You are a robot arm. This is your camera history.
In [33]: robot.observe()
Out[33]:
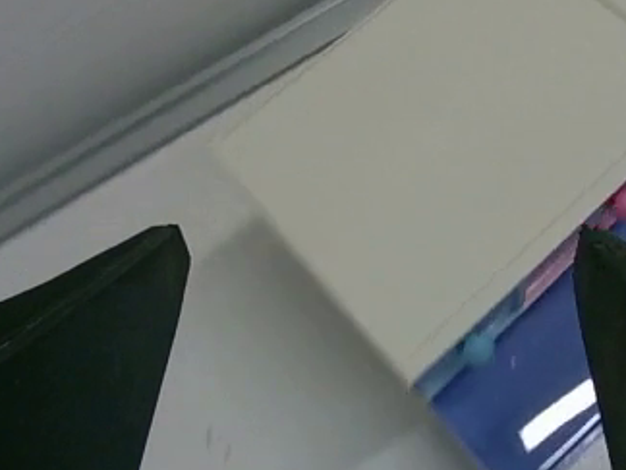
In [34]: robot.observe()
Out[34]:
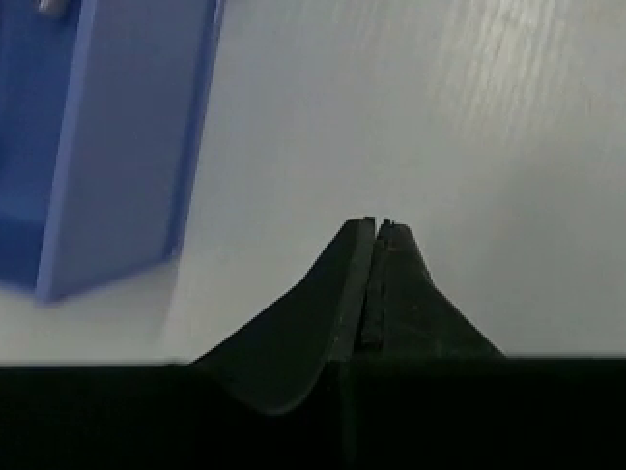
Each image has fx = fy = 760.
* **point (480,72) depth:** 24.1 centimetres
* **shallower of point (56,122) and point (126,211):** Point (126,211)
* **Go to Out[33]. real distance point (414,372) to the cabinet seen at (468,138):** 12.4 centimetres
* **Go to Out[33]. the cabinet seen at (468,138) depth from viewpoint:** 39.2 centimetres
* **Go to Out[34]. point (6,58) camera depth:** 28.3 centimetres
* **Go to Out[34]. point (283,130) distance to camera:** 26.2 centimetres
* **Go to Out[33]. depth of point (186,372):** 55.5 centimetres
